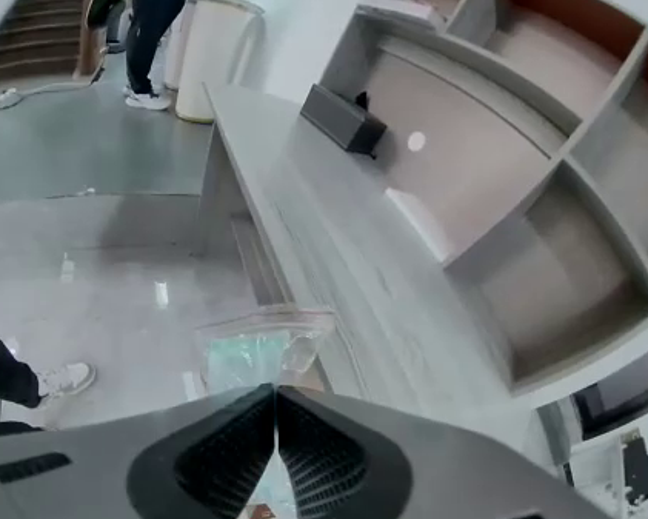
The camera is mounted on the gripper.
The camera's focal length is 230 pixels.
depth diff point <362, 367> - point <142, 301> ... -489 mm.
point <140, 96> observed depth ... 998 mm.
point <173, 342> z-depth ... 663 mm.
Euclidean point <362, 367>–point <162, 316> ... 805 mm.
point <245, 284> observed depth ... 977 mm.
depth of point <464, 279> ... 449 mm.
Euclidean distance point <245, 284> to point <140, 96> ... 1368 mm.
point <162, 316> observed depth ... 698 mm.
